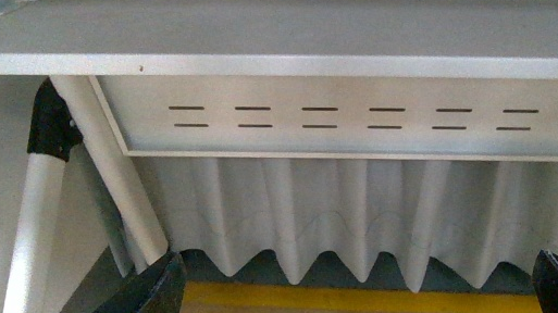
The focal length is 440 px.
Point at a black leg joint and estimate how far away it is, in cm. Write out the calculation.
Location: (51, 119)
Opposite edges: (31, 116), (74, 123)
Size in pixels = sqrt((74 - 31)^2 + (123 - 116)^2) = 44 px
True size ≈ 4.9 cm
Distance = focal length * true size / size in pixels = 440 * 4.9 / 44 = 49.0 cm
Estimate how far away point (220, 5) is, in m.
0.474
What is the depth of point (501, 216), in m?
0.725
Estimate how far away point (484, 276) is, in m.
0.735
